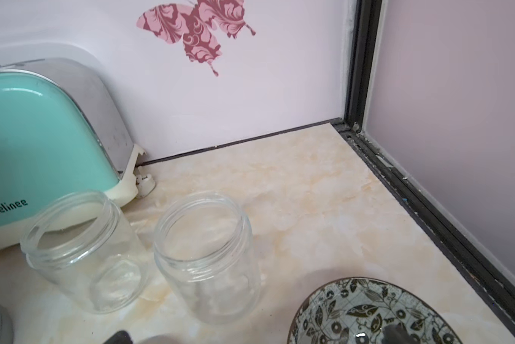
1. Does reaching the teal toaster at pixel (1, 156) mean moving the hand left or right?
left
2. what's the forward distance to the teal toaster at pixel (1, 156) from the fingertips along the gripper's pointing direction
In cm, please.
roughly 22.8 centimetres
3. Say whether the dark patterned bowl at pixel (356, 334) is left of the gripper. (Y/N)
N
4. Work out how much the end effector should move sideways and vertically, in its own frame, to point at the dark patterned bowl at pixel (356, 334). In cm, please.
right 8.6 centimetres / down 11.2 centimetres
